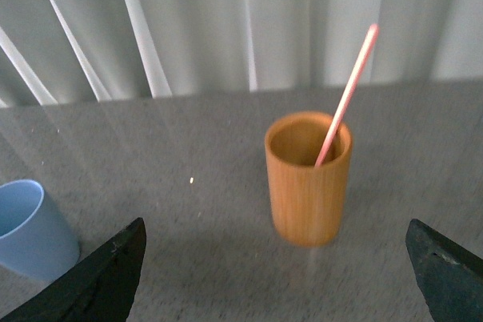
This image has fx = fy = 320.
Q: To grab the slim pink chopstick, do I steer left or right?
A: Easy: right.
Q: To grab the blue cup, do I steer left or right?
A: Easy: left.
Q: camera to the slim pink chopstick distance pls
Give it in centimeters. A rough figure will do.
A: Roughly 26 cm from the viewpoint.
